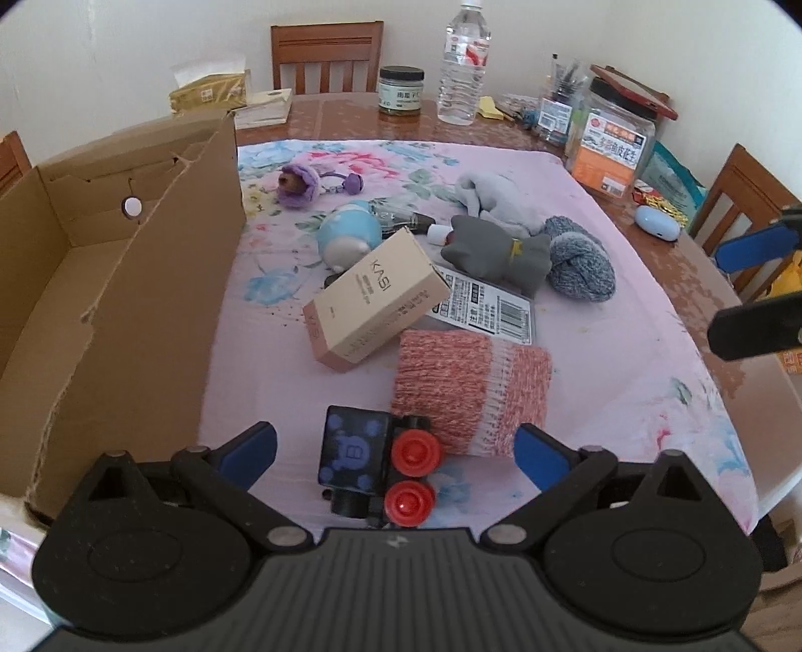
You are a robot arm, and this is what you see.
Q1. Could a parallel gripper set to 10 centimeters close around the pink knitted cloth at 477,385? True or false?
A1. true

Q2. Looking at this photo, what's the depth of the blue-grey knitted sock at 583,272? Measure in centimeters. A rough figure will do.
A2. 24 centimeters

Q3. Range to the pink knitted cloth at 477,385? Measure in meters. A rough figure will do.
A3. 0.17 meters

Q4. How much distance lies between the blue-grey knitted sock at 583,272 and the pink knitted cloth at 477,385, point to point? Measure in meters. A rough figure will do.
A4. 0.14 meters

